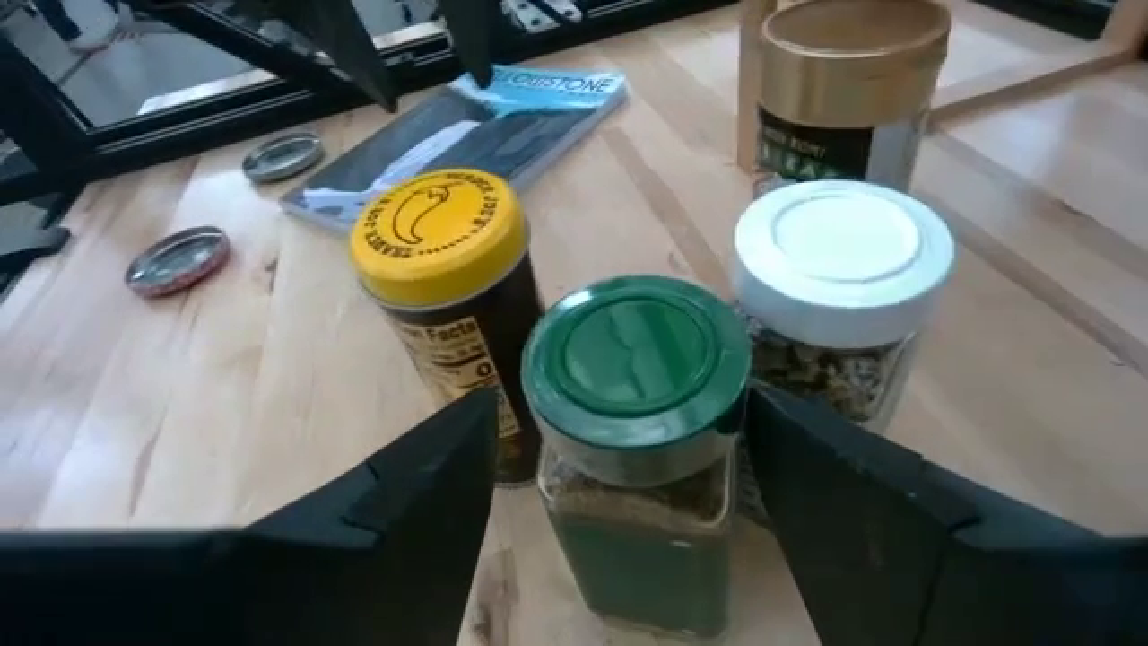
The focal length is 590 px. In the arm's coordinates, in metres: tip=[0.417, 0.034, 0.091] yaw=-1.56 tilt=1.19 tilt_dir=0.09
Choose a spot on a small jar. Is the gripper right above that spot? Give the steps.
Small jar: pixel (635, 359)
Where the gripper would land: (629, 421)
Error right in the image ≈ 0.002 m
Error up in the image ≈ 0.009 m
Image right, in the arm's axes = (cos(yaw), sin(yaw)) = (cos(-1.56), sin(-1.56)) = (0.011, -1.000)
Image up, in the arm's axes = (-sin(yaw), cos(yaw)) = (1.000, 0.011)
Move = error right · image right + error up · image up = 0.002 · (0.011, -1.000) + 0.009 · (1.000, 0.011) = (0.009, -0.002) m
New position = tip + move = (0.417, 0.034) + (0.009, -0.002) = (0.426, 0.032) m
Length of the move = √(0.009² + (-0.002)²) = 0.009 m
Lined up (within 0.02 m)? 0.009 < 0.02, so yes
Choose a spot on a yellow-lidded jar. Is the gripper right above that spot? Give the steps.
Yellow-lidded jar: pixel (440, 239)
Where the gripper would land: (629, 421)
Error right in the image ≈ -0.044 m
Error up in the image ≈ 0.057 m
Image right, in the arm's axes = (cos(yaw), sin(yaw)) = (cos(-1.56), sin(-1.56)) = (0.011, -1.000)
Image up, in the arm's axes = (-sin(yaw), cos(yaw)) = (1.000, 0.011)
Move = error right · image right + error up · image up = -0.044 · (0.011, -1.000) + 0.057 · (1.000, 0.011) = (0.057, 0.045) m
New position = tip + move = (0.417, 0.034) + (0.057, 0.045) = (0.474, 0.079) m
Length of the move = √(0.057² + 0.045²) = 0.073 m
Lined up (within 0.02 m)? 0.073 ≥ 0.02, so no
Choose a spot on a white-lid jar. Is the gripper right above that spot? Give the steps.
White-lid jar: pixel (843, 244)
Where the gripper would land: (629, 421)
Error right in the image ≈ 0.049 m
Error up in the image ≈ 0.036 m
Image right, in the arm's axes = (cos(yaw), sin(yaw)) = (cos(-1.56), sin(-1.56)) = (0.011, -1.000)
Image up, in the arm's axes = (-sin(yaw), cos(yaw)) = (1.000, 0.011)
Move = error right · image right + error up · image up = 0.049 · (0.011, -1.000) + 0.036 · (1.000, 0.011) = (0.037, -0.049) m
New position = tip + move = (0.417, 0.034) + (0.037, -0.049) = (0.454, -0.015) m
Length of the move = √(0.037² + (-0.049)²) = 0.061 m
Lined up (within 0.02 m)? 0.061 ≥ 0.02, so no
